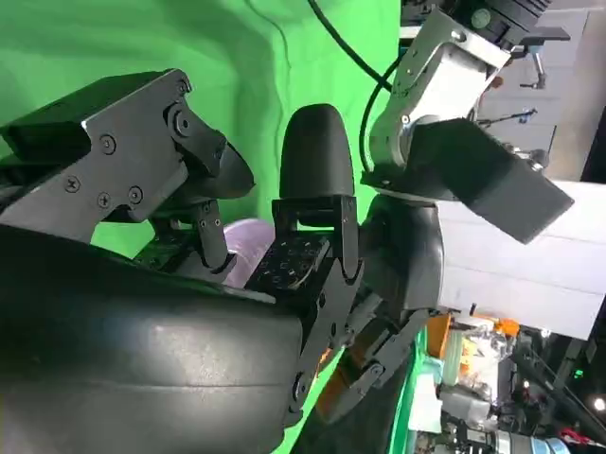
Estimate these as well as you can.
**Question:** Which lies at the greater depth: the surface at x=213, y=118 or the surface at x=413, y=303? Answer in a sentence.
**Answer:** It's the surface at x=213, y=118.

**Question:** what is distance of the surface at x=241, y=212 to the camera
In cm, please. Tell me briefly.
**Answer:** Somewhere near 30.7 centimeters.

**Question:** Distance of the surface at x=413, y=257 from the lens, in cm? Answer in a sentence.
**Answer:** The camera is 21.9 centimeters from the surface at x=413, y=257.

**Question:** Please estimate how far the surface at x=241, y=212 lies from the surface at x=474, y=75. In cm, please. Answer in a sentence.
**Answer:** That's roughly 19.3 centimeters.

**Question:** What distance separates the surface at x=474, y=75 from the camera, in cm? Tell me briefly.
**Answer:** About 22.4 centimeters from the camera.

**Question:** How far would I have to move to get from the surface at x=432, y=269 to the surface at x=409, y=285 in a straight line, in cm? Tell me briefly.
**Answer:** ~1.7 centimeters

